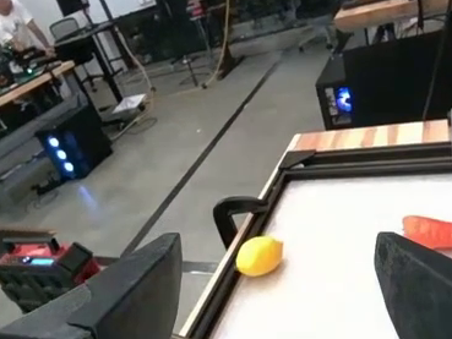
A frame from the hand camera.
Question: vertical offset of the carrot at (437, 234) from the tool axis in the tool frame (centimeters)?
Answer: down 16.9

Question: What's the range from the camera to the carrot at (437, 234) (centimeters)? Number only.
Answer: 48.6

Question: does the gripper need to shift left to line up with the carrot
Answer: no

